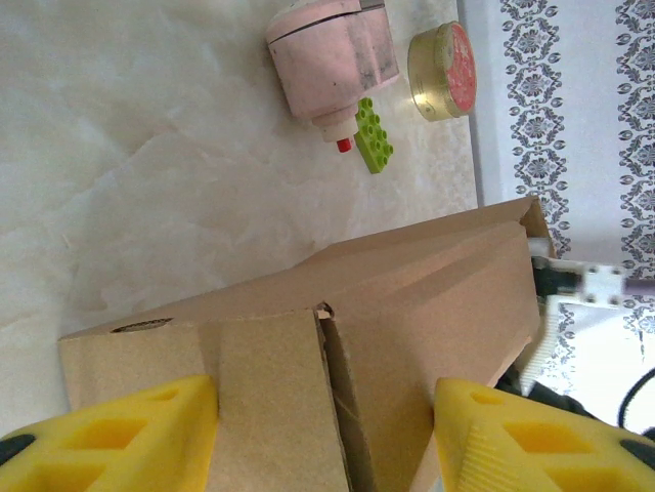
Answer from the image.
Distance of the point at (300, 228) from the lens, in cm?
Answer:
29.2
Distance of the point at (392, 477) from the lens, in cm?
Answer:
8.1
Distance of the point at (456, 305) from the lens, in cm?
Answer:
11.8
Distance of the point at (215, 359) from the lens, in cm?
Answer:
9.5
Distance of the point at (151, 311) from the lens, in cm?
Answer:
18.7
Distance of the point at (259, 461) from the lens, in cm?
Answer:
8.8
